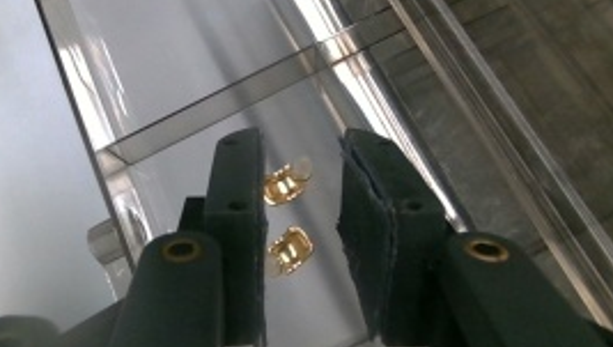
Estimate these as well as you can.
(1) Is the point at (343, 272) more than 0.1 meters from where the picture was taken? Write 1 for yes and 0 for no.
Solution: 1
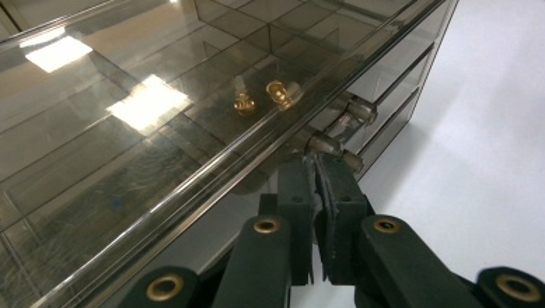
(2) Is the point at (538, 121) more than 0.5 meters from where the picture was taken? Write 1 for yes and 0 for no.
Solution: 0
